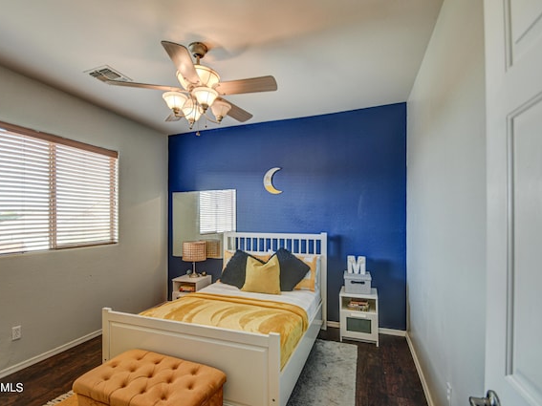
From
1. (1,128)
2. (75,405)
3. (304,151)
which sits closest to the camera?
(75,405)

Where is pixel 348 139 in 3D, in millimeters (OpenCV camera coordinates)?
(982, -804, 3517)

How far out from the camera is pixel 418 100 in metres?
2.61

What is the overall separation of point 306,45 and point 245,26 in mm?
512

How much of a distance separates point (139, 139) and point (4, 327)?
8.39 ft

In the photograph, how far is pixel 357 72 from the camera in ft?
8.34

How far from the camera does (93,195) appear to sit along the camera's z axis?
3194 mm

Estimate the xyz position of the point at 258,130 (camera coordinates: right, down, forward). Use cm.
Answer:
(-18, -105, 393)

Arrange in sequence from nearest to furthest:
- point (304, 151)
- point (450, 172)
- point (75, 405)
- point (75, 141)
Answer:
1. point (450, 172)
2. point (75, 405)
3. point (75, 141)
4. point (304, 151)

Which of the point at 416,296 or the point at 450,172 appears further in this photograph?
the point at 416,296

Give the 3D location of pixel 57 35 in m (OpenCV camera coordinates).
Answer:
(-1.55, -1.21, 1.92)

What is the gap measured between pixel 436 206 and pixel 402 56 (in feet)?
4.21

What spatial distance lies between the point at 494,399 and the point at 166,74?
9.43ft

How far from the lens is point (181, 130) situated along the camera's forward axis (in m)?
4.21

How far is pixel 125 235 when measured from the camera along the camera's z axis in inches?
141

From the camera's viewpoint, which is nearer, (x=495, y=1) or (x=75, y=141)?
(x=495, y=1)

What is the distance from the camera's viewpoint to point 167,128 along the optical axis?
4.10 m

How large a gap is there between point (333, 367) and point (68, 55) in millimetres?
3544

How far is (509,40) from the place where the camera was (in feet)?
2.32

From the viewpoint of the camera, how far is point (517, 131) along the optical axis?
67 centimetres

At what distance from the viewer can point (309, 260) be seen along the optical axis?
3.34 m

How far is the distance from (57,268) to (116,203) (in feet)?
3.34

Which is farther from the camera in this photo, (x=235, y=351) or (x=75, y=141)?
(x=75, y=141)
